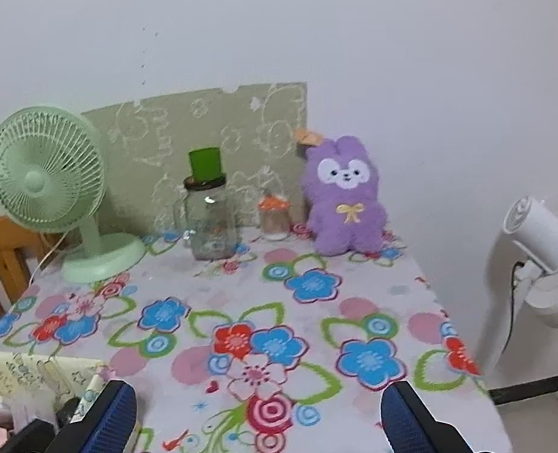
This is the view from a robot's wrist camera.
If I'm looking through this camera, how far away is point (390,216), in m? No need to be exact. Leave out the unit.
0.76
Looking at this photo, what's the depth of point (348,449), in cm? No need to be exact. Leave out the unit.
28
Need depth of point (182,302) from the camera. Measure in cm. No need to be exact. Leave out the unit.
52
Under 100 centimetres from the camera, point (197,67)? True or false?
true
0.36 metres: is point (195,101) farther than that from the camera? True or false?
true
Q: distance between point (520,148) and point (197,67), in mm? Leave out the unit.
694
